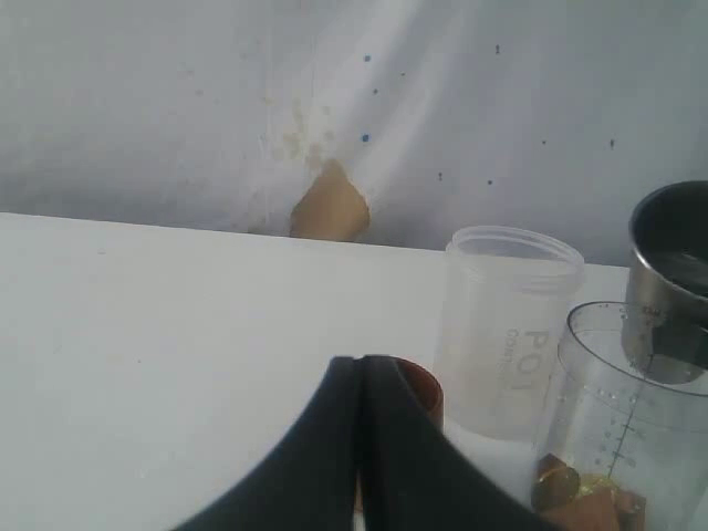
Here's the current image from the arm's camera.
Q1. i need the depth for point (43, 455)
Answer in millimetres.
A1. 375

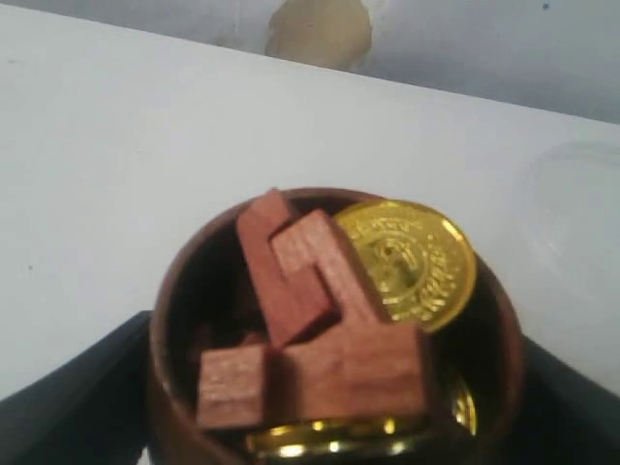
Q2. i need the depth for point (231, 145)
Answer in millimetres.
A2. 410

